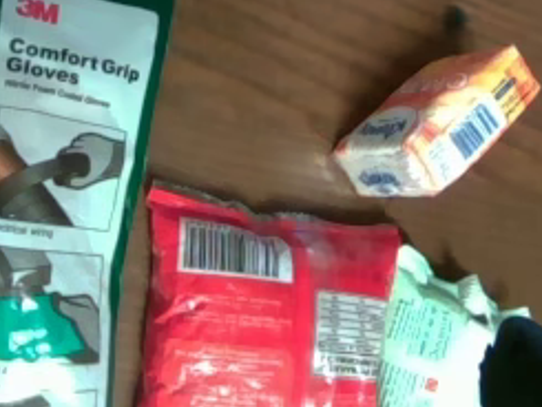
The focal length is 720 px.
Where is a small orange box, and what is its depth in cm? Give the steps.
Pixel: (450, 111)
Edge pixels: (362, 193), (517, 51)
Span in the image = √((517 − 362)² + (193 − 51)²) = 210 px
Actual span ≈ 8.6 cm
Depth = focal length × actual span ÷ span in the image = 720 × 8.6 ÷ 210 = 29.5 cm
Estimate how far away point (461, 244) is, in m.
0.34
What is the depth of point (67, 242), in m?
0.26
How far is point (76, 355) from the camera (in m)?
0.26
